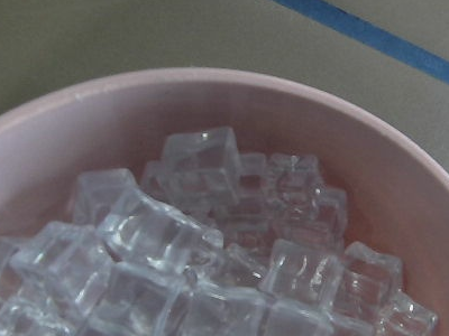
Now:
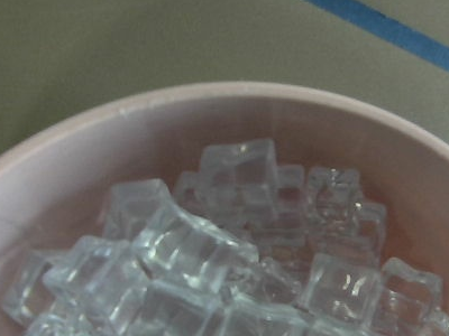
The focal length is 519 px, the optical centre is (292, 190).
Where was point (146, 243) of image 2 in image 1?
[111, 228]
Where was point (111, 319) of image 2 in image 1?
[77, 302]
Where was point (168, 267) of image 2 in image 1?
[130, 247]
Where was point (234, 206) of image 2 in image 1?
[197, 192]
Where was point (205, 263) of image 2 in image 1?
[169, 246]
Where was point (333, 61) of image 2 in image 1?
[297, 56]
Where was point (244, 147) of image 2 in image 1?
[205, 135]
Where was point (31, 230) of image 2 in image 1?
[0, 217]
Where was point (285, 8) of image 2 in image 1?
[249, 6]
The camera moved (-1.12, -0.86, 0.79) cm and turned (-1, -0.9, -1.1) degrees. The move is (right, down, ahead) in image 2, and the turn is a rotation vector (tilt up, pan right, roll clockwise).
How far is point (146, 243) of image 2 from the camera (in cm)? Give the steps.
Same point in image 1: (111, 228)
Lens distortion: small
With the camera's turn undone = (111, 228) rotated by (1, 0.9, 1.1) degrees = (120, 215)
Shift in y = 215 − 243 = -28 px
Pixels from centre = 215 − 190 = 25 px
Depth = (focal length × move down − pixels from centre × move ahead) ÷ shift = (519 × (-0.86) − 25 × 0.79) ÷ (-28) = (-446.34 − 19.75) ÷ (-28) = -466.09 ÷ (-28) = 16.6 cm
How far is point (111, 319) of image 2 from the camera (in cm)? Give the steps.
Same point in image 1: (77, 302)
Lens distortion: small
With the camera's turn undone = (77, 302) rotated by (1, 0.9, 1.1) degrees = (85, 288)
Shift in y = 288 − 319 = -31 px
Pixels from centre = 288 − 190 = 98 px
Depth = (focal length × move down − pixels from centre × move ahead) ÷ shift = (519 × (-0.86) − 98 × 0.79) ÷ (-31) = (-446.34 − 77.42) ÷ (-31) = -523.76 ÷ (-31) = 16.9 cm
